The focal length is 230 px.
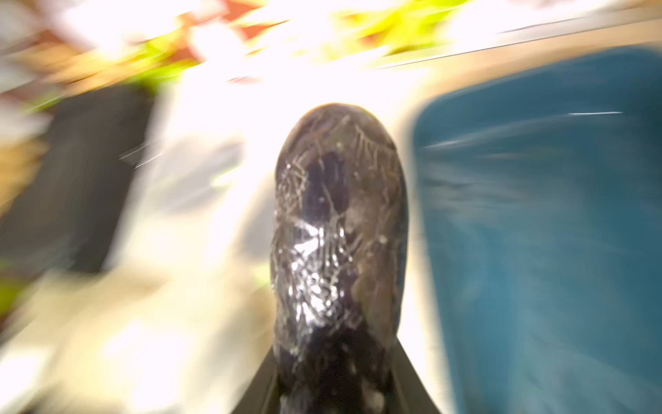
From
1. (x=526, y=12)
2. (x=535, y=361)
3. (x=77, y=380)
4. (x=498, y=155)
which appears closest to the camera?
(x=535, y=361)

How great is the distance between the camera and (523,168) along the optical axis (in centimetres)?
27.2

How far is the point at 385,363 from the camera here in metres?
0.063

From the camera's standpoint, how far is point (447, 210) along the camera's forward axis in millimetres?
278

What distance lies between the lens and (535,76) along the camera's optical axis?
0.232 meters

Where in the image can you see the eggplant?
[340,214]

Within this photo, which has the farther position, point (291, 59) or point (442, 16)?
point (291, 59)

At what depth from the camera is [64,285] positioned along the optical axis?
0.463 meters

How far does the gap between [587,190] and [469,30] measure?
267 millimetres

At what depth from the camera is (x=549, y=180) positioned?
0.260m

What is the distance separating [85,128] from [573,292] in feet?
2.601

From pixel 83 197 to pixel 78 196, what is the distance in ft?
0.046

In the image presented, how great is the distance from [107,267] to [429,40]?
665 mm

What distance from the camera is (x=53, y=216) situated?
0.405 meters

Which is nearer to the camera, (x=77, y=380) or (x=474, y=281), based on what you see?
(x=474, y=281)

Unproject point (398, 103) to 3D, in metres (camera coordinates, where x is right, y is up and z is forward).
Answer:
(0.104, 0.143, 0.349)

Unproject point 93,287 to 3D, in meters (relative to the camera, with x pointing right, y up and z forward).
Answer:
(-0.442, -0.143, 0.435)

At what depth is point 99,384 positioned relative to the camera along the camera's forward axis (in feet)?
1.218
